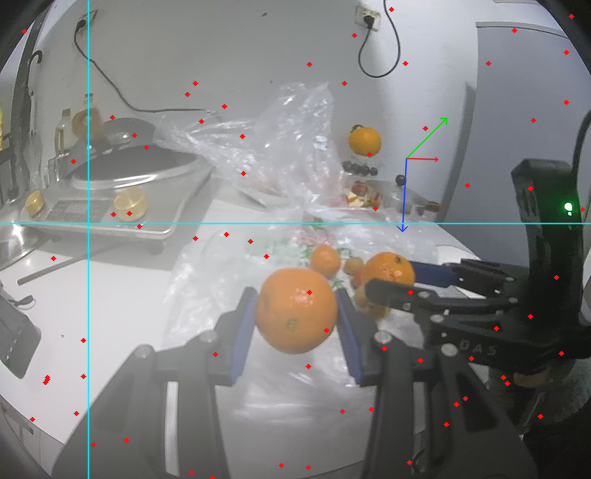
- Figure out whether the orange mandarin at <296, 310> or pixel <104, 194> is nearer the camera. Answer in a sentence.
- In the comparison between pixel <104, 194> and the orange mandarin at <296, 310>, the closer to the camera is the orange mandarin at <296, 310>.
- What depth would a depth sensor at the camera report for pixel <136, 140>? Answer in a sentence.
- The camera is separated from pixel <136, 140> by 32.5 centimeters.
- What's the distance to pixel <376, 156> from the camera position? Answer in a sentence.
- The estimated depth of pixel <376, 156> from the camera is 72.5 centimeters.
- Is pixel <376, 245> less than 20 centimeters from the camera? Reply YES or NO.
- NO.
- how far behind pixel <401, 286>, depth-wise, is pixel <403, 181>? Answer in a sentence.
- The additional distance from the camera to pixel <403, 181>, beyond pixel <401, 286>, is 34.9 centimeters.
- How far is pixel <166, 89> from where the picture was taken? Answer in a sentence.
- Pixel <166, 89> is at a depth of 46.9 centimeters.
